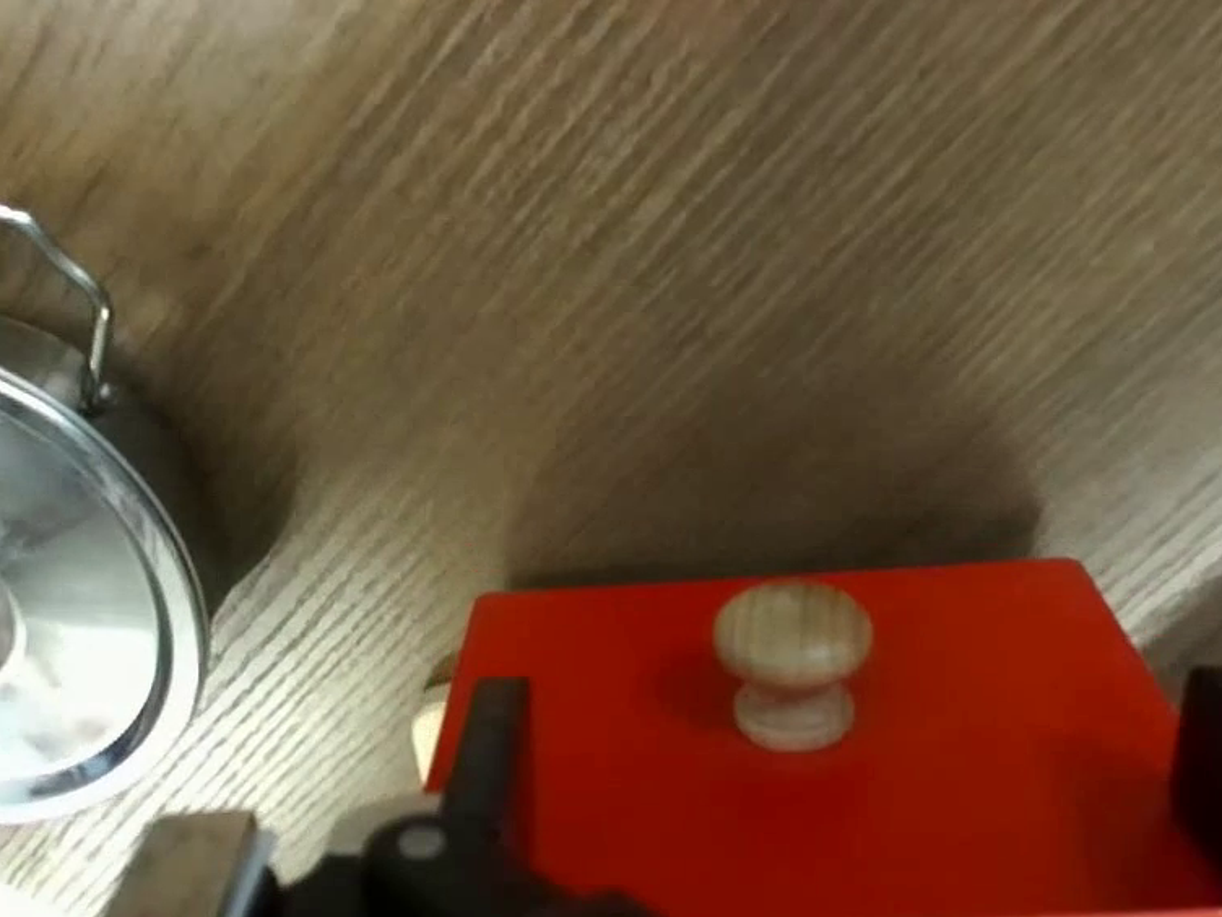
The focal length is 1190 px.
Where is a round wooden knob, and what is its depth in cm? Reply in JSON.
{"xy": [793, 631], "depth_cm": 18.6}
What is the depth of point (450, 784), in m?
0.126
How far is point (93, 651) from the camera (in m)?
0.225
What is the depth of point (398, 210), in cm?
20.9
